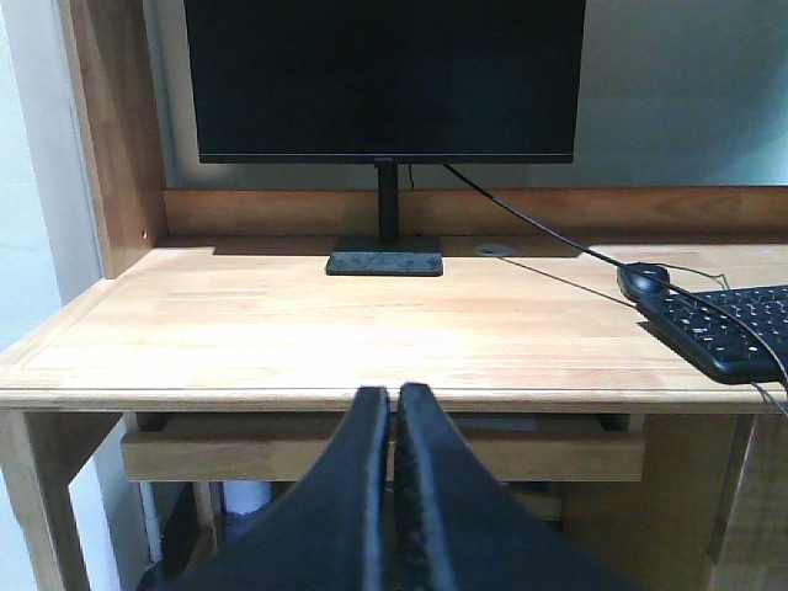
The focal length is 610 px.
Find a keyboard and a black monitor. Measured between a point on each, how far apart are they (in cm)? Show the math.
Keyboard: pixel (727, 328), depth ≈ 63.4 cm
Black monitor: pixel (384, 81), depth ≈ 82.7 cm
Difference in the image plane ≈ 47.5 cm
Depth difference = 82.7 - 63.4 = 19.3 cm
Distance = sqrt(difference in the image plane^2 + depth difference^2) = sqrt(47.5^2 + 19.3^2) = 51.3 cm
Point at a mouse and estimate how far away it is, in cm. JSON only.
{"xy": [644, 281], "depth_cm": 76.6}
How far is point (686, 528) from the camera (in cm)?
71.3
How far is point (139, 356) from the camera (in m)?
0.64
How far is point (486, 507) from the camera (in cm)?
8.0
